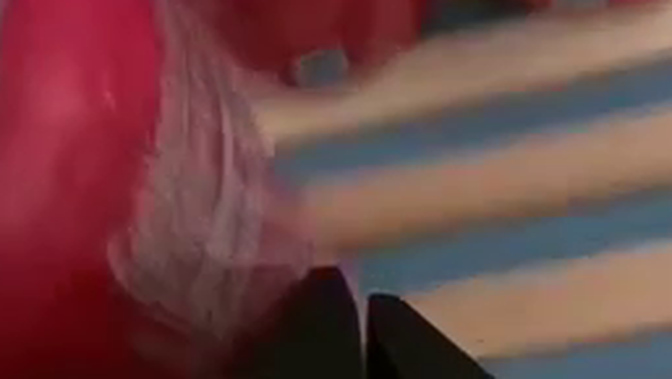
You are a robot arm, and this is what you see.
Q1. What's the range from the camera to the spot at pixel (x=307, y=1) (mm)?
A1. 151

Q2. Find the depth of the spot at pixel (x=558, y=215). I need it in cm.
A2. 16.9

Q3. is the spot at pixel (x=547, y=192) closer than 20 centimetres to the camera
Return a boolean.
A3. true

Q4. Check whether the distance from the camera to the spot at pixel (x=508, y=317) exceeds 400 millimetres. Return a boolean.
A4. false

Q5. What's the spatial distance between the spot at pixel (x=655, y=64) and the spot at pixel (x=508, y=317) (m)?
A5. 0.060

